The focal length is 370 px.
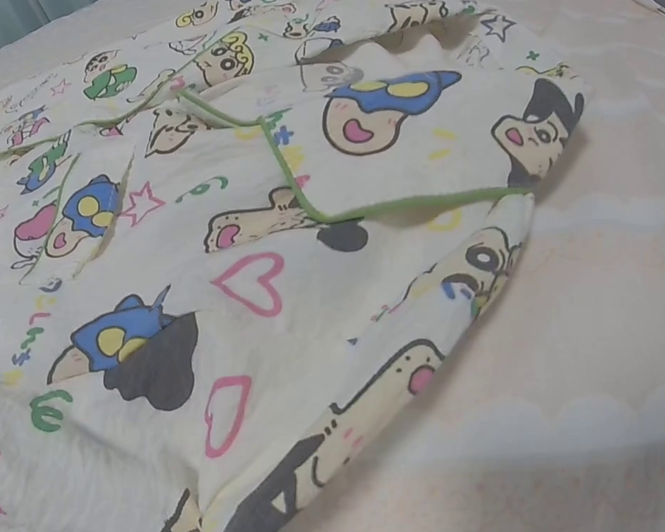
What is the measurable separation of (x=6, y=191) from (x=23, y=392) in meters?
0.17

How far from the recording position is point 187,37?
0.31 metres

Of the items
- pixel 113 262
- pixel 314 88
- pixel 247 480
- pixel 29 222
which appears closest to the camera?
pixel 247 480

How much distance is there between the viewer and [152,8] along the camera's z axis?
52.1 cm

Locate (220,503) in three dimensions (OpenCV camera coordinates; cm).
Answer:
(-2.3, 5.5, 7.1)

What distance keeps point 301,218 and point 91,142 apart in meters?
0.15

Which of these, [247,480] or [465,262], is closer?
[247,480]

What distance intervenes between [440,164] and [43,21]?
74.34 inches

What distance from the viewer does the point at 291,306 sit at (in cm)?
11.0

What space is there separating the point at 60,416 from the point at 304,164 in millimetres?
122

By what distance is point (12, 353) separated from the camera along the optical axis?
101mm

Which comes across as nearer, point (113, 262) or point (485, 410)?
point (485, 410)

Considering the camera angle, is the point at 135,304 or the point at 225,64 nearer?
the point at 135,304

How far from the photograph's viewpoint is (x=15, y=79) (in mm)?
475

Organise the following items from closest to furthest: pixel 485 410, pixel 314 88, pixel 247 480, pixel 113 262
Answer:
pixel 247 480 → pixel 485 410 → pixel 113 262 → pixel 314 88

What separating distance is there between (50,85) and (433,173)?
0.42 m

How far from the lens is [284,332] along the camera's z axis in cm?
10.4

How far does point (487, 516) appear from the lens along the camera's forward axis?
8.1 cm

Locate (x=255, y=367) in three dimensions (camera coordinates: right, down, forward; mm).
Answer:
(-20, 28, 97)

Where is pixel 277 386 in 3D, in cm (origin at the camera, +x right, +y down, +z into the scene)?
(-1.4, 3.1, 9.4)

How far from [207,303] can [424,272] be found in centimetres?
6.7

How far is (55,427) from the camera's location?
0.08m

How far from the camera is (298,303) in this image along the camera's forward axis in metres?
0.11
